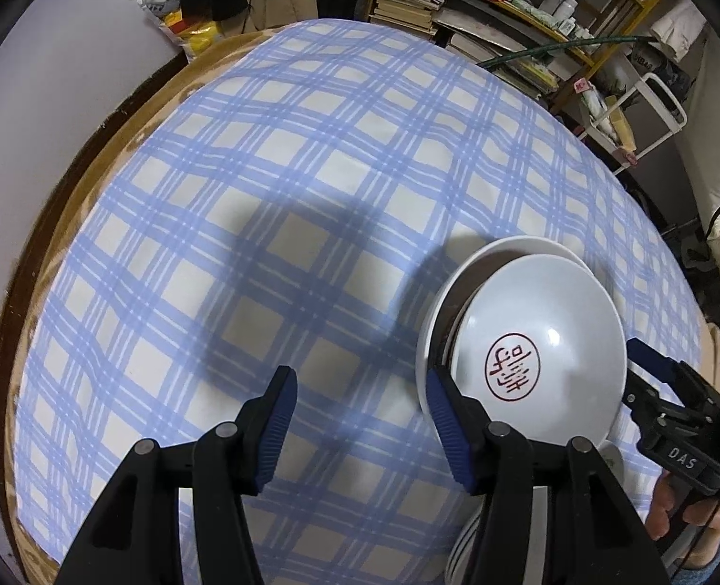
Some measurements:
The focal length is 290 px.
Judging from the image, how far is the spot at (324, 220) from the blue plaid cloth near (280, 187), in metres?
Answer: 0.039
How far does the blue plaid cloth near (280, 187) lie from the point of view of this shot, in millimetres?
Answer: 179
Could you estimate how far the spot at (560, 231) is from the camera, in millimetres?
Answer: 214
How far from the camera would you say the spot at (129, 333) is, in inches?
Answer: 5.8
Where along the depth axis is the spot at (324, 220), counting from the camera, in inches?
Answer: 7.0
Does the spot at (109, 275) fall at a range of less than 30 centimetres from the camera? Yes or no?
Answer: yes
